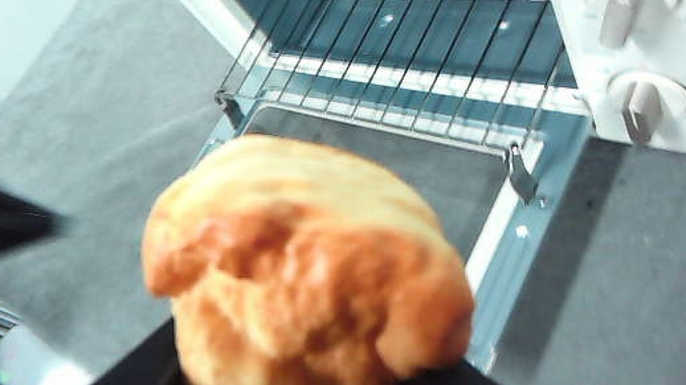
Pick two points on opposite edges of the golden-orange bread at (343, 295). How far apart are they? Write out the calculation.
Actual size ≈ 4.3 cm
Endpoints: (178, 353), (459, 256)
Size in pixels = √((459 − 178)² + (353 − 256)²) = 297 px
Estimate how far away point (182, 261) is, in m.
0.08
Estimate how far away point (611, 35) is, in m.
0.24
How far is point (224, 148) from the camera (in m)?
0.10
